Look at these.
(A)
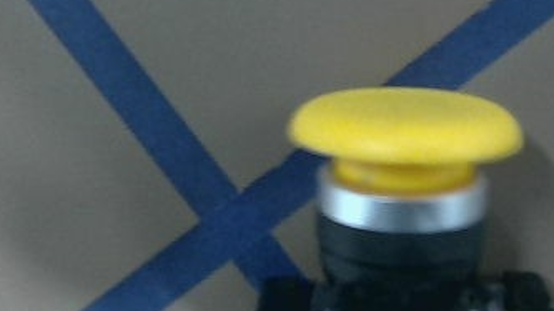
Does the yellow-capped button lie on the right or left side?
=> Right.
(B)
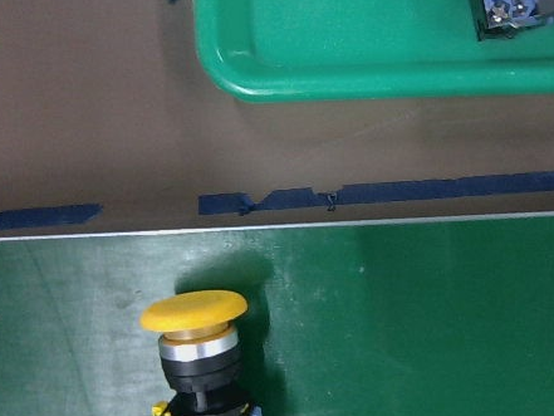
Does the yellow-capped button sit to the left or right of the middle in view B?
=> Left.
